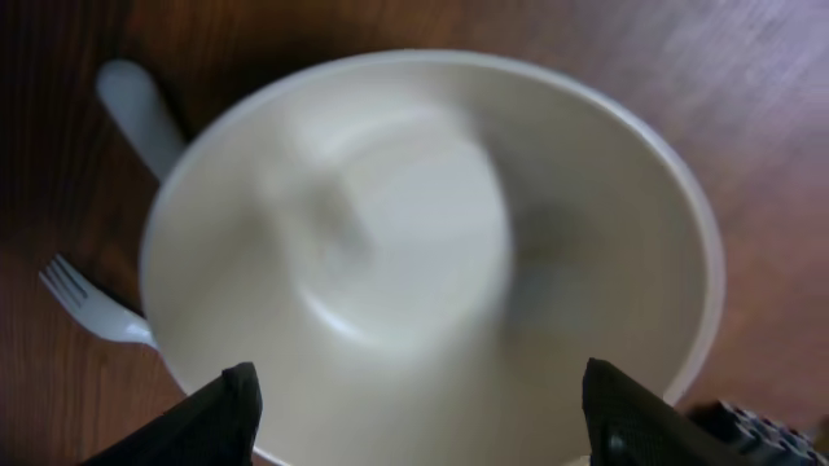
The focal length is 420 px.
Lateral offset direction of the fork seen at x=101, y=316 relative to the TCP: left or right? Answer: left
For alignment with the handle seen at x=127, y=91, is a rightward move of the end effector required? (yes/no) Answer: no
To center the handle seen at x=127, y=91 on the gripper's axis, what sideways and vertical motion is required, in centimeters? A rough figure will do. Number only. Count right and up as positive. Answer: (-10, 5)
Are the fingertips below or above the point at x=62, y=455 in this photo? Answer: above
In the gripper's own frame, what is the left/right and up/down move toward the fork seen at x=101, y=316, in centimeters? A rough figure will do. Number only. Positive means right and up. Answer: (-15, -5)
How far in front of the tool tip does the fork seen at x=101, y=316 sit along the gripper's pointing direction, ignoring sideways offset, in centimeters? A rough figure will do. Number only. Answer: 9
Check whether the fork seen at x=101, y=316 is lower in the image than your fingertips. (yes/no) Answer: no
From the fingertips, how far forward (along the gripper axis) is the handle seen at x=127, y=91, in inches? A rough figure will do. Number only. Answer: 3
